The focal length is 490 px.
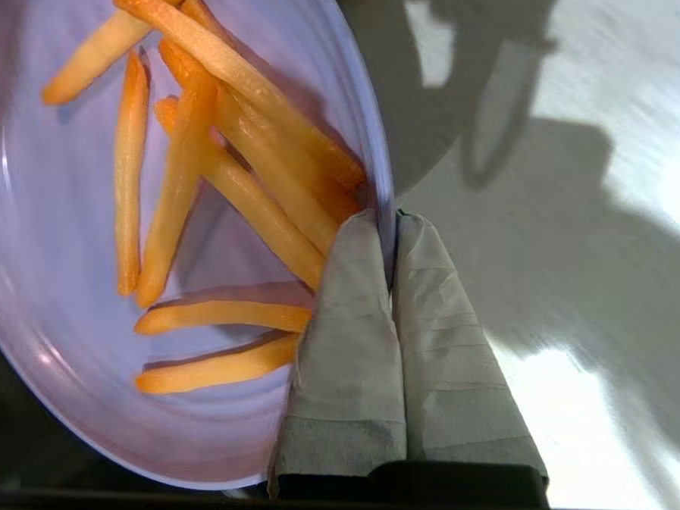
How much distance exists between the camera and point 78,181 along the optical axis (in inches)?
7.98

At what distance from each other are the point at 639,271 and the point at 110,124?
20.7cm

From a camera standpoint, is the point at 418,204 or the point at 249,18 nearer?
the point at 249,18

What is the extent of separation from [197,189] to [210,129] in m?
0.022

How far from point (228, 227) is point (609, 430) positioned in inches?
6.86

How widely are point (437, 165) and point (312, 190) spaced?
0.077 metres

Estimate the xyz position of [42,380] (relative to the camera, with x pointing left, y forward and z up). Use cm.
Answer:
(12.3, 19.9, -5.2)

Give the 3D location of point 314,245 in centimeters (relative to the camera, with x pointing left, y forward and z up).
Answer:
(0.8, 14.6, 0.3)

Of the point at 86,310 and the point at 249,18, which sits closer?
the point at 249,18

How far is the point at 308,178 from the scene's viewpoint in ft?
0.473

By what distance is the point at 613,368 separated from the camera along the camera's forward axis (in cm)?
19.2

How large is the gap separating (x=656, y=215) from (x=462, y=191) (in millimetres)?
69

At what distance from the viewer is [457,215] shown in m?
0.203

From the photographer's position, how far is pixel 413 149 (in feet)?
0.671

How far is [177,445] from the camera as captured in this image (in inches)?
7.00

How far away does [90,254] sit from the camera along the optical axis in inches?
8.14

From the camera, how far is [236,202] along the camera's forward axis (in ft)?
0.522

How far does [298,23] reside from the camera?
0.456 ft

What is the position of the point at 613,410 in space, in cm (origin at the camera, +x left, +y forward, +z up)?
(-11.1, 19.7, -6.3)

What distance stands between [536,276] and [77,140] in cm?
19.3
